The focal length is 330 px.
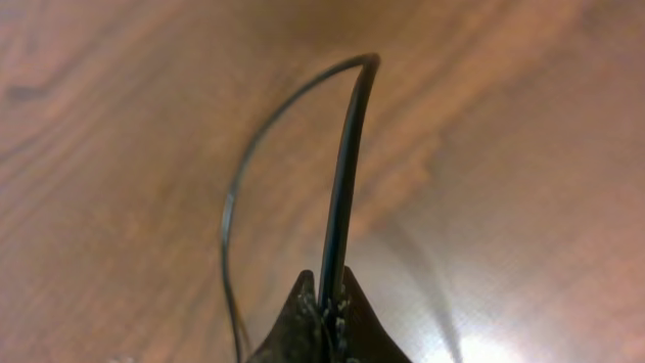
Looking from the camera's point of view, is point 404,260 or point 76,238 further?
point 76,238

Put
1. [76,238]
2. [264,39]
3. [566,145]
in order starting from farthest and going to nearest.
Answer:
[76,238] → [264,39] → [566,145]

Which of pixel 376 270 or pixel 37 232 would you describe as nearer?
pixel 376 270

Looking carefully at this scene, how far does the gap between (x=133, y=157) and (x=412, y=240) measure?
0.226 meters

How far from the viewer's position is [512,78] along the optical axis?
8.42 inches

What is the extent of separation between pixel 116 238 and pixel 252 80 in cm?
17.5

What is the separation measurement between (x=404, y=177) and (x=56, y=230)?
296 mm

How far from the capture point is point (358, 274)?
0.241 metres

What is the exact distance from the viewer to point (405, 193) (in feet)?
0.758

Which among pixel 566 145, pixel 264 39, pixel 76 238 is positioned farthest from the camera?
pixel 76 238

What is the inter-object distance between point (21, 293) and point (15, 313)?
0.020 metres

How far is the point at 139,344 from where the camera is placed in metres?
0.278

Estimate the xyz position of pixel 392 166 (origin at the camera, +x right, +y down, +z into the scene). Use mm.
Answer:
(48, -11, 231)

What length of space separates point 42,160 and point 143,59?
0.129m

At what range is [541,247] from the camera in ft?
0.718

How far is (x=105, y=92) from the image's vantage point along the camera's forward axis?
264mm

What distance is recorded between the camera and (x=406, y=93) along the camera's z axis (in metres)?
0.226

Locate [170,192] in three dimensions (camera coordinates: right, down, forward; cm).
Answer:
(-12.1, 0.9, 26.2)

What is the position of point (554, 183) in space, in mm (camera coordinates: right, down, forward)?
(150, 1, 214)

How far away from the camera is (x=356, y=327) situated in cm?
6.2

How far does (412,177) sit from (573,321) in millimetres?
141

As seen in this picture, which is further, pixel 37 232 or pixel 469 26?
pixel 37 232

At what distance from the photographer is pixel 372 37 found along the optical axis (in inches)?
8.91
